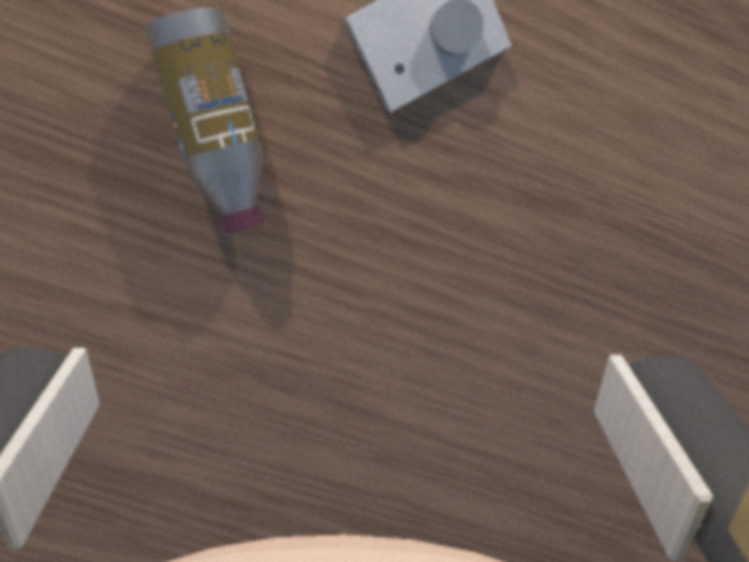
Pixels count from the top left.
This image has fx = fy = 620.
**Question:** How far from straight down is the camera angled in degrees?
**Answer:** 15

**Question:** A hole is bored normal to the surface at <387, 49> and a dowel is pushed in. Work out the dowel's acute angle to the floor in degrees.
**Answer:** 90

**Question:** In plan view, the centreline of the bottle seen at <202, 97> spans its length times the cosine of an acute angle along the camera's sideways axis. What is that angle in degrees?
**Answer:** 77

